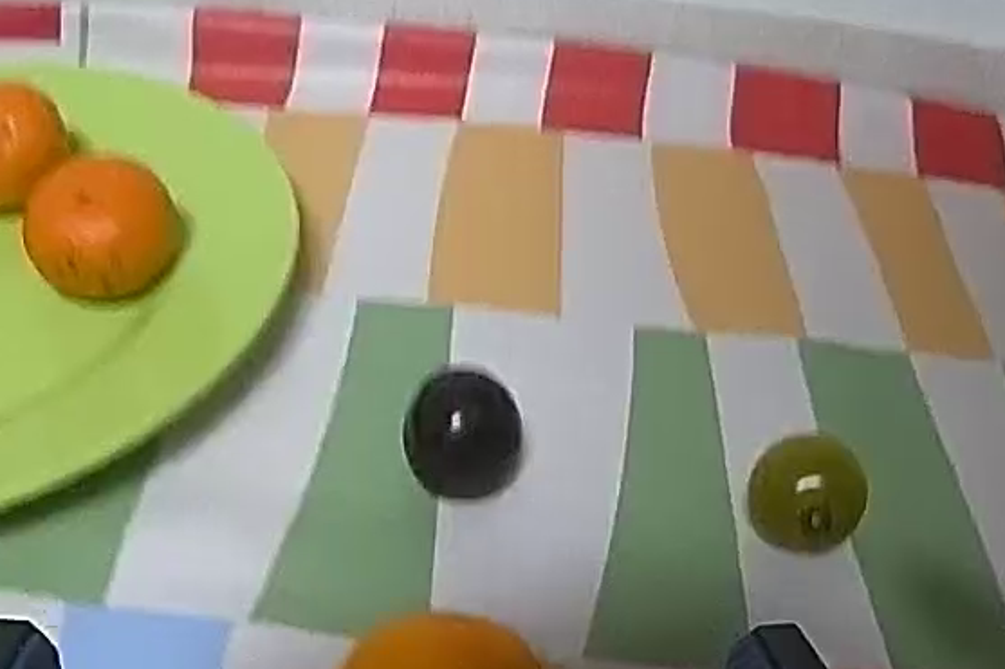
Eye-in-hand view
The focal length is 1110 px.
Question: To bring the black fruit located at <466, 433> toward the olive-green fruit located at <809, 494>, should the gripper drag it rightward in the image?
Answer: yes

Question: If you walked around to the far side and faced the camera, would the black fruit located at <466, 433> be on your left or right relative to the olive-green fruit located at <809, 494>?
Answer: right

